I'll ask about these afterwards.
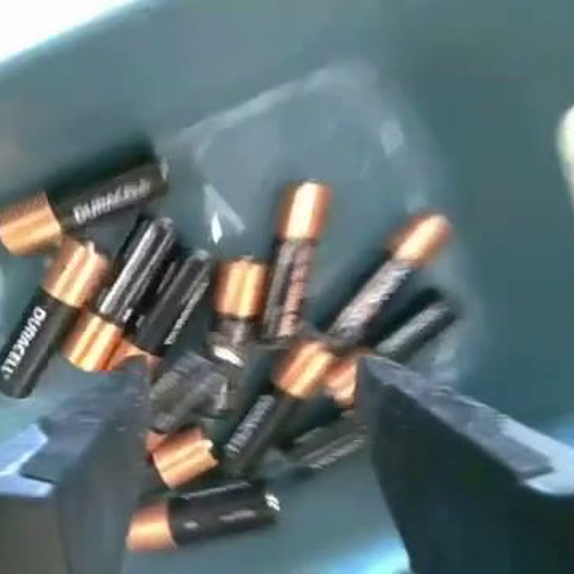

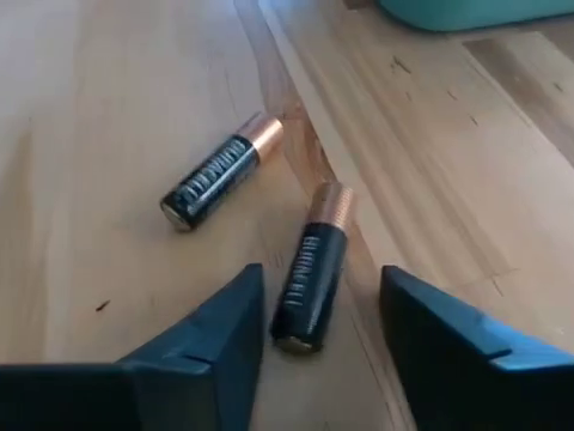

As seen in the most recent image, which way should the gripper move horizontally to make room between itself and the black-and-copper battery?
right
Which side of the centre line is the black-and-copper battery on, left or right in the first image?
left
